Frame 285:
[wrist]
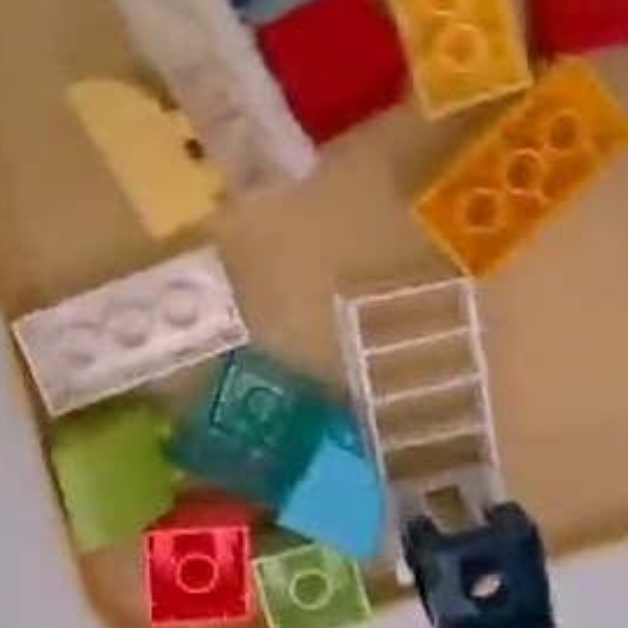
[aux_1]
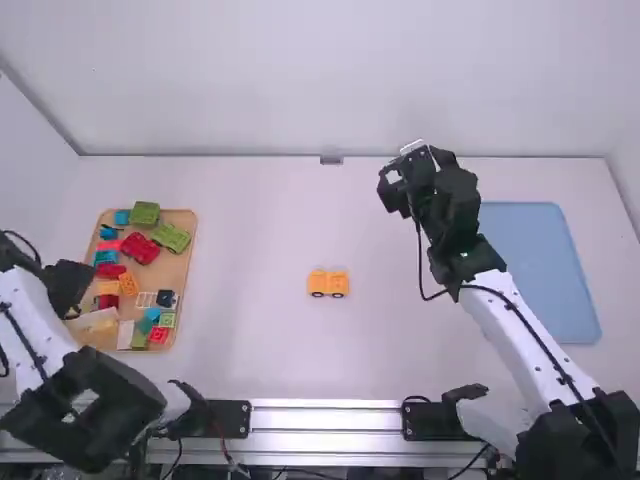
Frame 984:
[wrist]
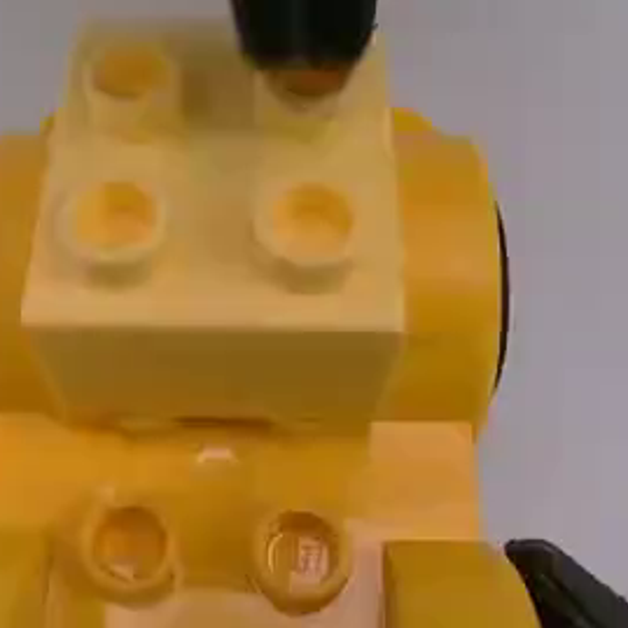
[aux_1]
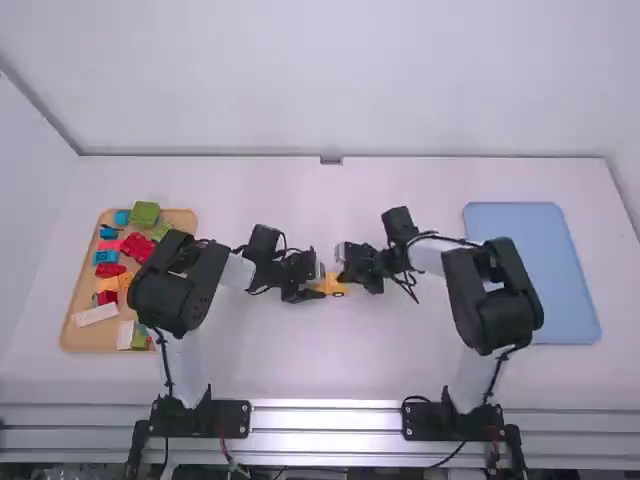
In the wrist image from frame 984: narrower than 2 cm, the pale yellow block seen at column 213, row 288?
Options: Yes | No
No
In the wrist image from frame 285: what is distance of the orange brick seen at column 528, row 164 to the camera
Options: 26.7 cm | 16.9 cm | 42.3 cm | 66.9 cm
26.7 cm
